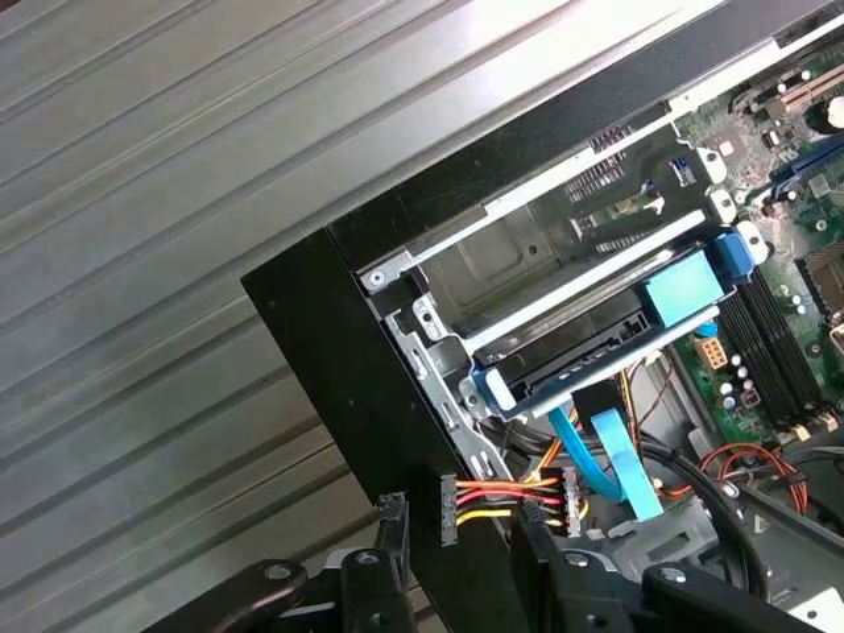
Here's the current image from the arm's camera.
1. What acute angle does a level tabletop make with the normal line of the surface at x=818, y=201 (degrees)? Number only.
89
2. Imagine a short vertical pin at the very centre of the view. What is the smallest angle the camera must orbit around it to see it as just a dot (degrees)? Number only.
3
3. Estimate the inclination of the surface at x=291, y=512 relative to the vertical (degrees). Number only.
90
